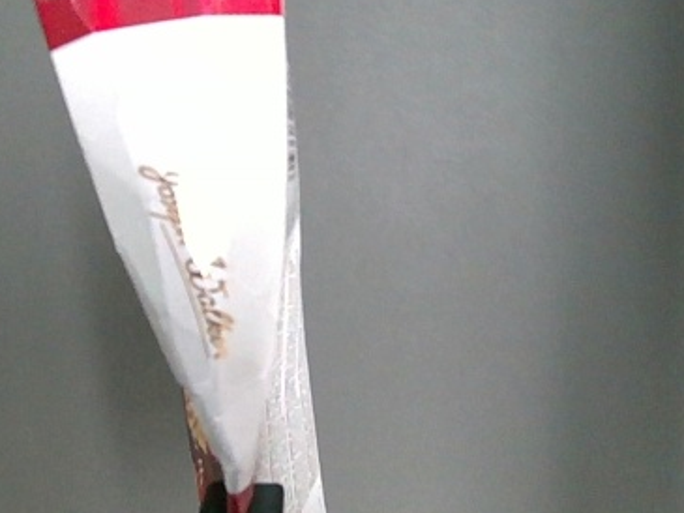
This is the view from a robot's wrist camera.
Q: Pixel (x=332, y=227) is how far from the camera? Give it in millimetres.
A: Approximately 510 millimetres.
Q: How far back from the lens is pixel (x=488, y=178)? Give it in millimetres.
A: It's 516 millimetres away.
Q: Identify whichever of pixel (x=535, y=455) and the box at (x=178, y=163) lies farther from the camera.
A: Pixel (x=535, y=455) sits farther back.
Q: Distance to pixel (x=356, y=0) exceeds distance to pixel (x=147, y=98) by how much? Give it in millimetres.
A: It's 371 millimetres deeper.
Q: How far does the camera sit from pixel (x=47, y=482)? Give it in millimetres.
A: The camera is 510 millimetres from pixel (x=47, y=482).
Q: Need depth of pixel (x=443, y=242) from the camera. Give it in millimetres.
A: Around 518 millimetres.
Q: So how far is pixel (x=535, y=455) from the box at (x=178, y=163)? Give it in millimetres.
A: My estimate is 477 millimetres.
